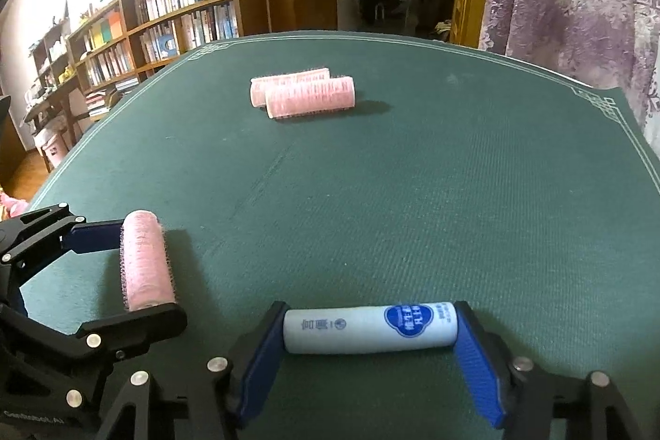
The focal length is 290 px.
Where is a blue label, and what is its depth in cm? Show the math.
Pixel: (407, 319)
Edge pixels: (386, 321), (431, 321)
Size in the image = 431 - 386 = 45 px
Physical size: about 1.7 cm
Depth = focal length * physical size / size in the image = 290 * 1.7 / 45 = 11.0 cm
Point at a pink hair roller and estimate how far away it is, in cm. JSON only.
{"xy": [321, 95], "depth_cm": 20.6}
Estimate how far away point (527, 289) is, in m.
0.131
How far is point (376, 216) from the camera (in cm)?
15.9
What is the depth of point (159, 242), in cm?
12.9
